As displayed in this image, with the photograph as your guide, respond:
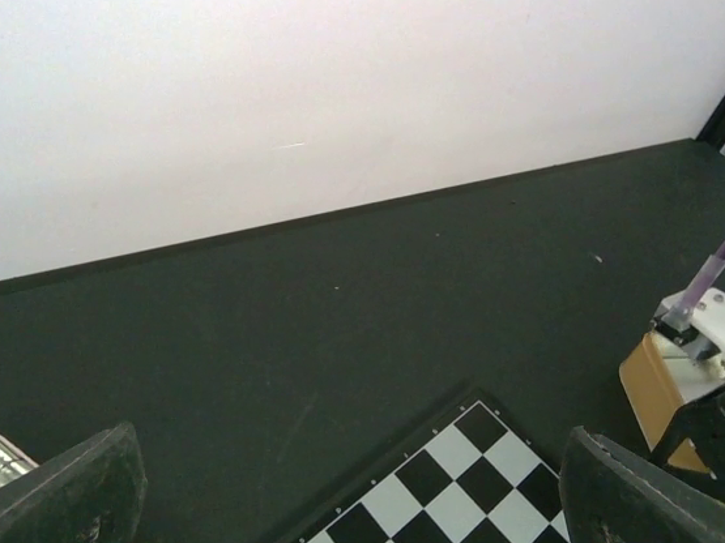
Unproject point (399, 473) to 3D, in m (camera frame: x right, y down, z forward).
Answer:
(0.027, 0.148, 0.370)

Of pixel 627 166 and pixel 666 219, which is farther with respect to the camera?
pixel 627 166

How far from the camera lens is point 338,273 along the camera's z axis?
0.519m

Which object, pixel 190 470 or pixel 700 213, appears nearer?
pixel 190 470

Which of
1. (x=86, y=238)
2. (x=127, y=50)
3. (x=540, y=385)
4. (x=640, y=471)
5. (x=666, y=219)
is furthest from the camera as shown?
(x=666, y=219)

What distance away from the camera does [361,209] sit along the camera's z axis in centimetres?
59.4

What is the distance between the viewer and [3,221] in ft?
1.496

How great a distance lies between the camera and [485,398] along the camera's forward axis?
1.368 feet

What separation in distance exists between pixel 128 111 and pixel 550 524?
0.462 meters

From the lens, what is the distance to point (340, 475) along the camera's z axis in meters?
0.380

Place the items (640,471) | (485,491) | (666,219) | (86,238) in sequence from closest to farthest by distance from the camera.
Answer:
(640,471) < (485,491) < (86,238) < (666,219)

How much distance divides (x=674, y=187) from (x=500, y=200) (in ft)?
0.788

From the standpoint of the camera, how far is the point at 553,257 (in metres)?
0.557

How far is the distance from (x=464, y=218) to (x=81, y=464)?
548 millimetres

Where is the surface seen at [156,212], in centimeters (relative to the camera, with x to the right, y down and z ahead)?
(-20.8, -6.0, 51.2)

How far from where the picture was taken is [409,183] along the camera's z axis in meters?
0.619

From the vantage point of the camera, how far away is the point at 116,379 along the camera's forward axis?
423 mm

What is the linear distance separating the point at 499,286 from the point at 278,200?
0.252m

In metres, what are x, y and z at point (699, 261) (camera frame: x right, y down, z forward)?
(0.372, -0.011, 0.568)

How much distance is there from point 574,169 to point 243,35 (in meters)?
0.455

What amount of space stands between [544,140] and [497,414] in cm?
39.4

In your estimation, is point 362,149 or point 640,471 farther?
point 362,149

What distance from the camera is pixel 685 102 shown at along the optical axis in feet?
2.331
